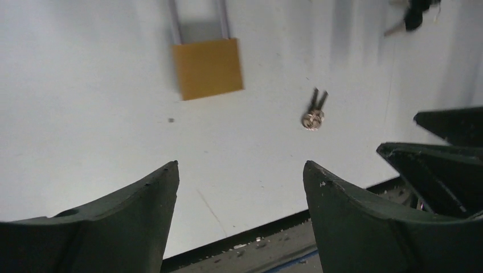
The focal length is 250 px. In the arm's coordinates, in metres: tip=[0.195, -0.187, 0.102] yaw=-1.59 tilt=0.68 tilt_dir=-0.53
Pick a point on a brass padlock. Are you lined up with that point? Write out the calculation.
Brass padlock: at (208, 68)
Going straight down, the gripper lands at: (204, 129)
Gap right in the picture ≈ 0.002 m
Gap up in the picture ≈ 0.057 m
Picture right, in the arm's axes = (cos(yaw), sin(yaw)) = (cos(-1.59), sin(-1.59)) = (-0.019, -1.000)
Picture up, in the arm's axes = (-sin(yaw), cos(yaw)) = (1.000, -0.019)
Move = gap right × picture right + gap up × picture up = 0.002 × (-0.019, -1.000) + 0.057 × (1.000, -0.019) = (0.057, -0.003) m
Target = tip + move = (0.195, -0.187) + (0.057, -0.003) = (0.252, -0.190) m
Distance to move = √(0.057² + (-0.003)²) = 0.057 m
Lined up (within 0.02 m)? 0.057 ≥ 0.02, so no
